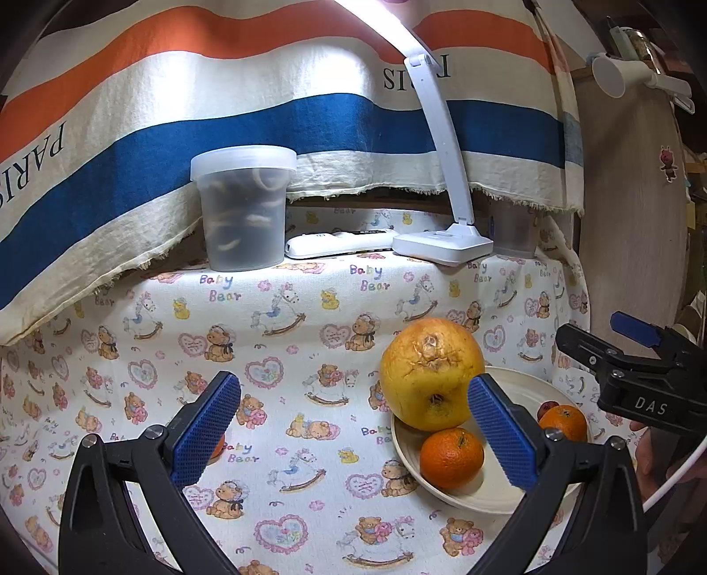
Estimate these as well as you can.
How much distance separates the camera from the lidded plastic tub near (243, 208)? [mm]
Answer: about 209 millimeters
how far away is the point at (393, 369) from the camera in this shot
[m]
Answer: about 0.191 meters
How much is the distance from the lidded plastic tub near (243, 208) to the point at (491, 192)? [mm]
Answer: about 269 millimeters
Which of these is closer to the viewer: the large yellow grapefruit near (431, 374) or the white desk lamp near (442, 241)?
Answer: the large yellow grapefruit
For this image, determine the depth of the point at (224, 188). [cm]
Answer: about 19.6 centimeters
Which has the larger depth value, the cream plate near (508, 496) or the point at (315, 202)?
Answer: the point at (315, 202)
